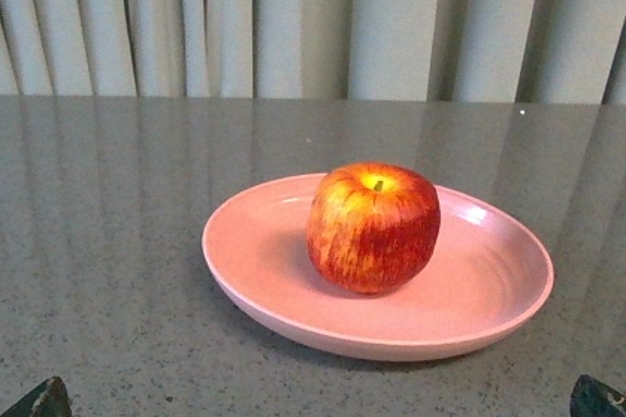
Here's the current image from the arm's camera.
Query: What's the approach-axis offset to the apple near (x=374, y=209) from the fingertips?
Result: 18.9 centimetres.
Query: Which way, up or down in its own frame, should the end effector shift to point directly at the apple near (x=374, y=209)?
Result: Down.
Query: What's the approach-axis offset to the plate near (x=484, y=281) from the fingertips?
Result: 21.2 centimetres.
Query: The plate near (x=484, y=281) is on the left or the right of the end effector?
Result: Right.
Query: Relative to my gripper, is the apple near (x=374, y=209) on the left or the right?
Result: Right.
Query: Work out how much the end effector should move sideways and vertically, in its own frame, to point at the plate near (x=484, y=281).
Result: 12.3 centimetres to the right and 11.3 centimetres down.
